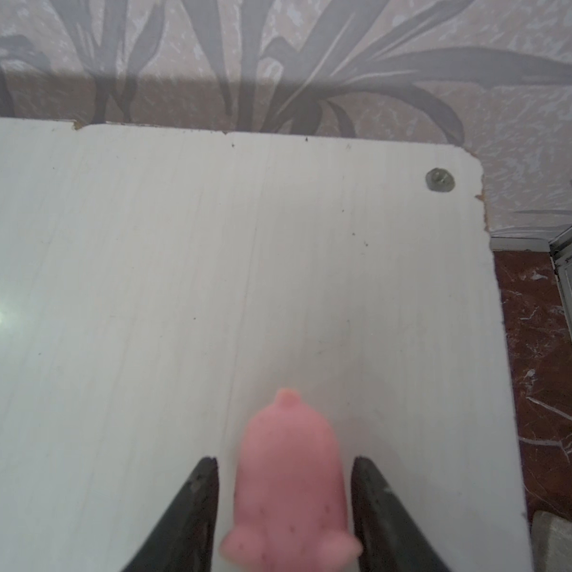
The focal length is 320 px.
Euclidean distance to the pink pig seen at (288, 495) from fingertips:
15 mm.
